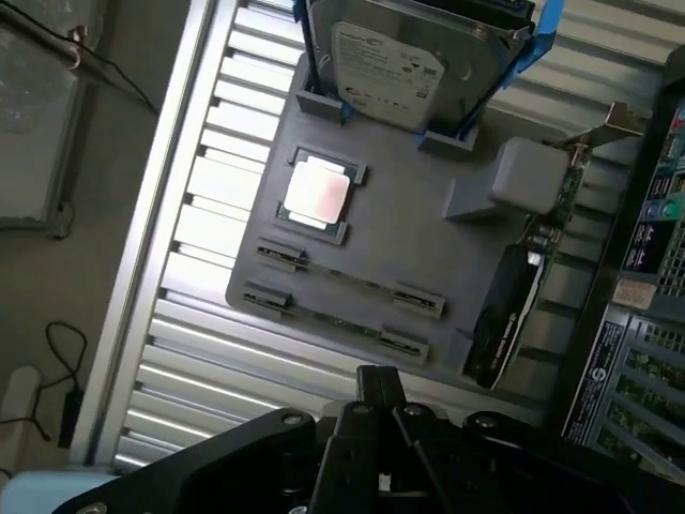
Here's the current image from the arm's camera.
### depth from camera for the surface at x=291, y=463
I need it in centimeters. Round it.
10 centimeters

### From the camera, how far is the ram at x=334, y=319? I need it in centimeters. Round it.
33 centimeters

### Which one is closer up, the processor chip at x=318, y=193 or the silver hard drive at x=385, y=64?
The silver hard drive

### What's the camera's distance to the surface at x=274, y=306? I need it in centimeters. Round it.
31 centimeters

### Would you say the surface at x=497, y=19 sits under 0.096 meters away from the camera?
No

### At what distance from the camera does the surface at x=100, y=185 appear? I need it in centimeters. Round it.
123 centimeters

